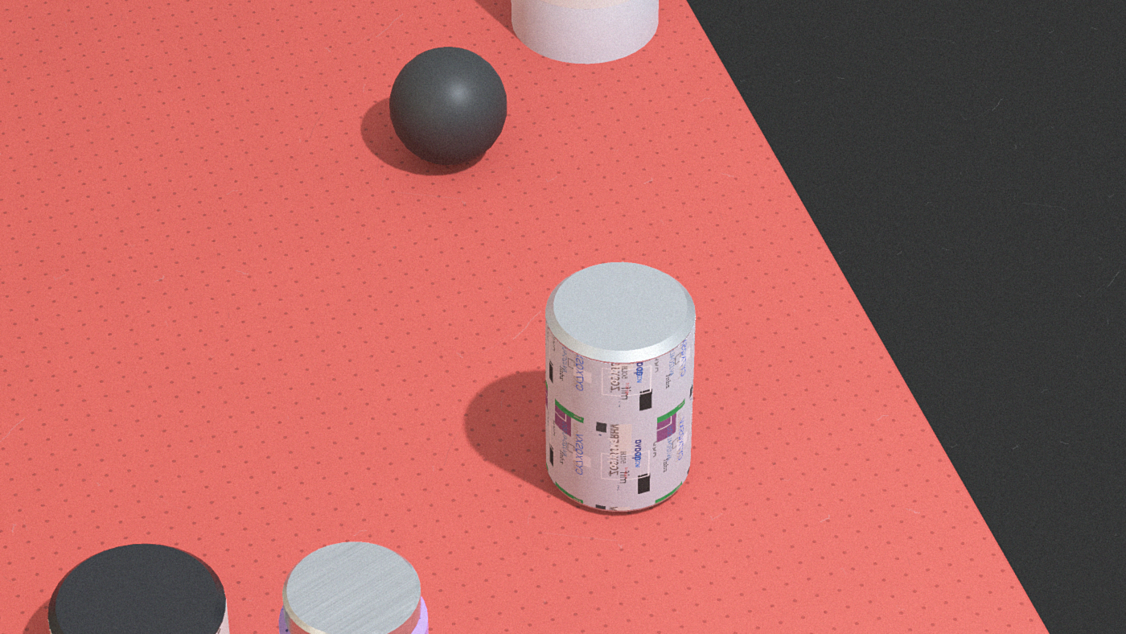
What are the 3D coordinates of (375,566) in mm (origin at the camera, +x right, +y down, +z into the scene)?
(-82, 109, 1457)

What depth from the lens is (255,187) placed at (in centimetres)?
189.0

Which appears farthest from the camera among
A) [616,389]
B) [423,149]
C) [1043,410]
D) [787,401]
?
[1043,410]

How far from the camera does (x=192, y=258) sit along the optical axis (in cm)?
184.4

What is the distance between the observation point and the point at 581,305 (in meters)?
1.648

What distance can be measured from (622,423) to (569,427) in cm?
3.0

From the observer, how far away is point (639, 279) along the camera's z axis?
166.3cm

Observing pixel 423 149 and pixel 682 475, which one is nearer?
pixel 682 475

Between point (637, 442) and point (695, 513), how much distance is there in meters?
0.060

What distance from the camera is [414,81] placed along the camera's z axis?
186.5 cm

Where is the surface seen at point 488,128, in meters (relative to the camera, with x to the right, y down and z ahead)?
(-0.042, -0.105, 1.871)

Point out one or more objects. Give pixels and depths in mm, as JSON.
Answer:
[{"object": "can", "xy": [619, 385], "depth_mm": 1633}]

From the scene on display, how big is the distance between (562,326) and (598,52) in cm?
37.0

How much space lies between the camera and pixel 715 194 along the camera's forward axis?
1885 mm

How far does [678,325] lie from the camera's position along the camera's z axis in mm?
1637

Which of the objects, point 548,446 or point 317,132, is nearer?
point 548,446

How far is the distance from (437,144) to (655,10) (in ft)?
0.633

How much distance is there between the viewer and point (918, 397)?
3.145m
